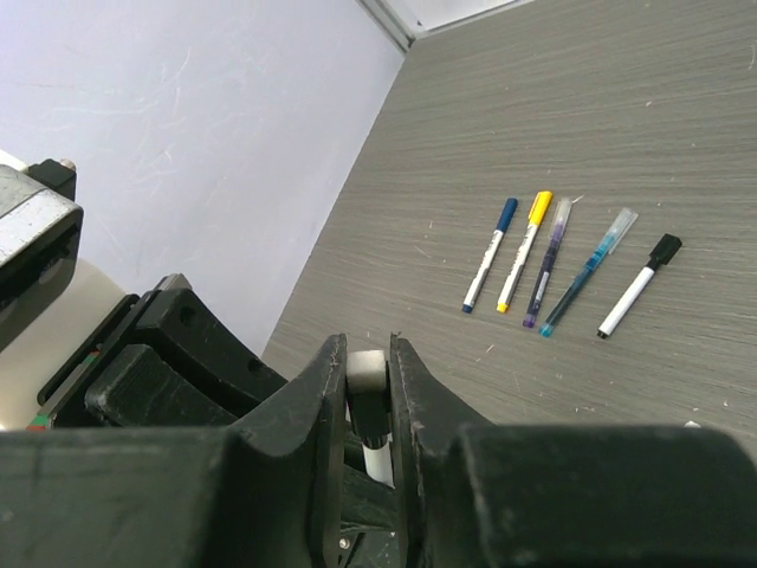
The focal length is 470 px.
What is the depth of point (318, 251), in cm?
76.3
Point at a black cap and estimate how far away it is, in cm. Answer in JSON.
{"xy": [668, 245], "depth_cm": 38.4}
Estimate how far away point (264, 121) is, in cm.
75.9
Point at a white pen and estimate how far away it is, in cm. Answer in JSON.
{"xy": [542, 200], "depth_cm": 48.8}
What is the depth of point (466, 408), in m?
0.09
